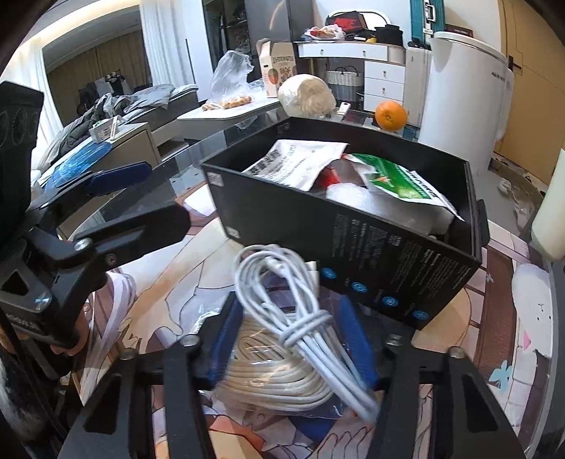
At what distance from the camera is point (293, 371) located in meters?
0.096

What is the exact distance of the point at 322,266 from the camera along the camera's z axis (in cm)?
13.0

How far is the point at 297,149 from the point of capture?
176mm

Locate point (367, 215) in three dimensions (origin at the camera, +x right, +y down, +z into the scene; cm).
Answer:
(3.5, -0.6, 8.9)

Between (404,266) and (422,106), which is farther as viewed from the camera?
(422,106)

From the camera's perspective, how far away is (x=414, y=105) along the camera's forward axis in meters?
1.362

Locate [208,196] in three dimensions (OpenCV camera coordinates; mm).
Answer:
(-86, -39, 250)

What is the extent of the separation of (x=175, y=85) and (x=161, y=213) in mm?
3772

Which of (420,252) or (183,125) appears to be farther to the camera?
(183,125)

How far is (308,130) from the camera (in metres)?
0.204

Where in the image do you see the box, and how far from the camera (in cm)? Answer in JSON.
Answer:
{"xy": [354, 238], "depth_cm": 10.1}

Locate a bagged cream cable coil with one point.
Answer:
(277, 376)

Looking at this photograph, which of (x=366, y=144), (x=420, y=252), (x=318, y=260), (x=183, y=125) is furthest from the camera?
(x=183, y=125)

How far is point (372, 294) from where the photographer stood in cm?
11.9

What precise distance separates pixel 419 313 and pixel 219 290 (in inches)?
5.40

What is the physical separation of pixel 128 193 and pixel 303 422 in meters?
0.389

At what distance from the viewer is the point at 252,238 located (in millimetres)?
160

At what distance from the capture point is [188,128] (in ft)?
3.656

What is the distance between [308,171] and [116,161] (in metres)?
0.650
